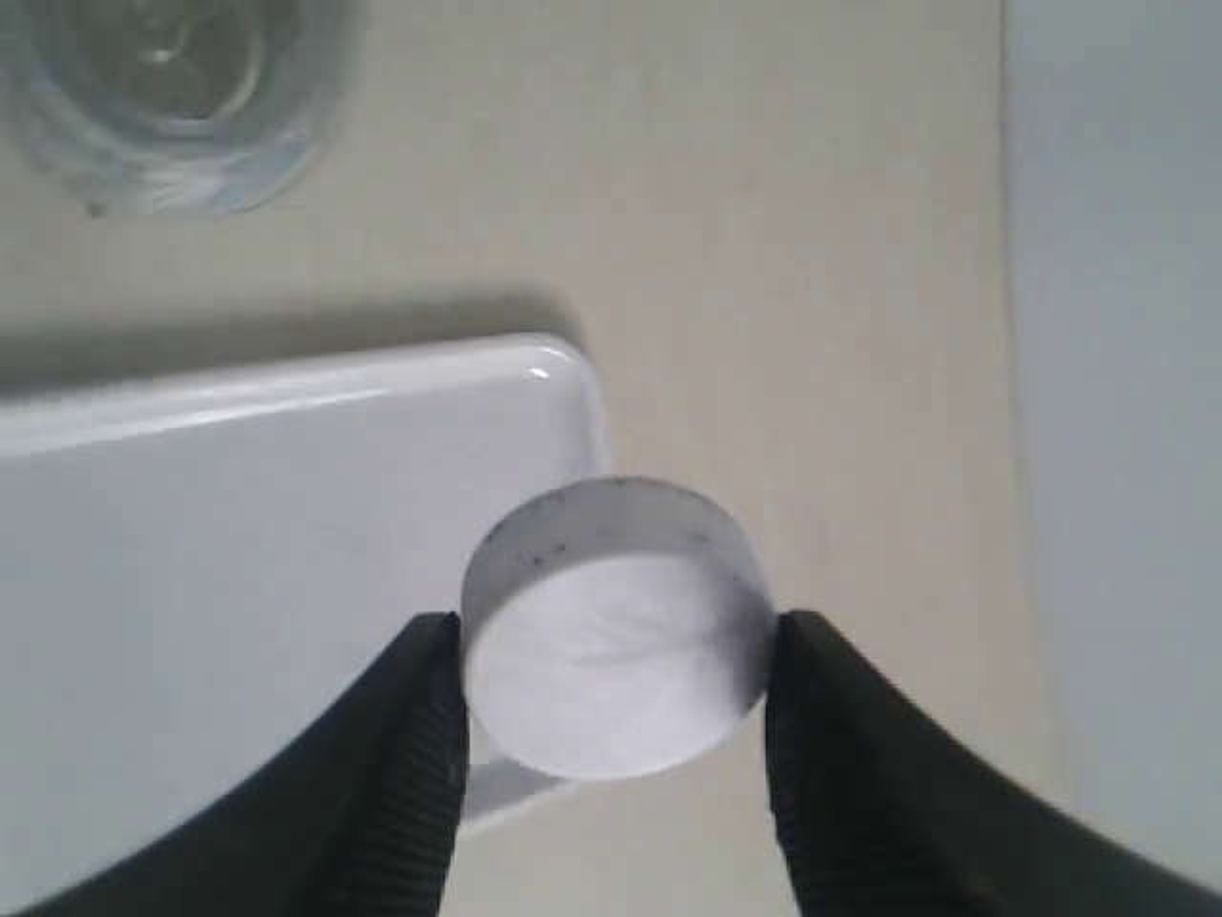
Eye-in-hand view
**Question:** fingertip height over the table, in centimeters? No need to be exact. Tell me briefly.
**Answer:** To bring its tips level with the table, the hand must descend 25 cm.

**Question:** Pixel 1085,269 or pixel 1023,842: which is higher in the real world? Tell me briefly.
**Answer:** Of pixel 1085,269 and pixel 1023,842, pixel 1023,842 is higher.

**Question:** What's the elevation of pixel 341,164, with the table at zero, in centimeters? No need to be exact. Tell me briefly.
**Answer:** Measured up from the table, pixel 341,164 is at 0 cm.

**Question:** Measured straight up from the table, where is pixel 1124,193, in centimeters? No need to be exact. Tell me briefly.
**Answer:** Measured up from the table, pixel 1124,193 is at 7 cm.

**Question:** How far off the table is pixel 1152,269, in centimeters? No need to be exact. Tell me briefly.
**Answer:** Pixel 1152,269 is 9 cm above the table.

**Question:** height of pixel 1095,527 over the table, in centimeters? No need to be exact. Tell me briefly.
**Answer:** Measured up from the table, pixel 1095,527 is at 5 cm.

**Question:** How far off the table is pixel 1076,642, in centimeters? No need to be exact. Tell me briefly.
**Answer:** Relative to the table, the height of pixel 1076,642 is 4 cm.

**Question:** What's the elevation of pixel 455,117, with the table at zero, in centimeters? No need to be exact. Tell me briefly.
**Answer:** Measured up from the table, pixel 455,117 is at 0 cm.

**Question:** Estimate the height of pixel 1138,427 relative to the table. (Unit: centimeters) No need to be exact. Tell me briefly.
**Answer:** Relative to the table, the height of pixel 1138,427 is 8 cm.

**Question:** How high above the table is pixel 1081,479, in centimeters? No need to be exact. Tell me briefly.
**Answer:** Relative to the table, the height of pixel 1081,479 is 5 cm.

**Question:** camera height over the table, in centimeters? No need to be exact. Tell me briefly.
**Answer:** The lens's height over the table is 35 cm.

